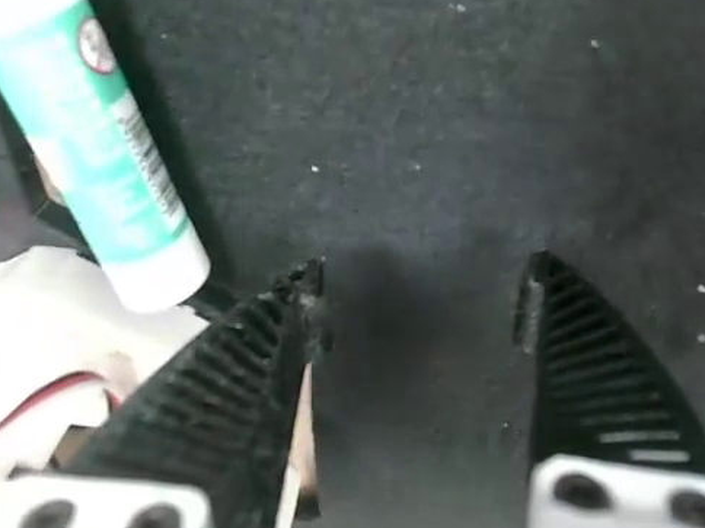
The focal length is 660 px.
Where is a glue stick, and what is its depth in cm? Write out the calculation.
Location: (75, 101)
Opposite edges: (12, 113), (116, 64)
Apparent size = √((116 - 12)² + (113 - 64)²) = 115 px
Physical size ≈ 1.9 cm
Depth = focal length × physical size / apparent size = 660 × 1.9 / 115 = 10.9 cm
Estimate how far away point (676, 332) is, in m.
0.144
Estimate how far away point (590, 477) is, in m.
0.077
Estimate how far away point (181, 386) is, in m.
0.097
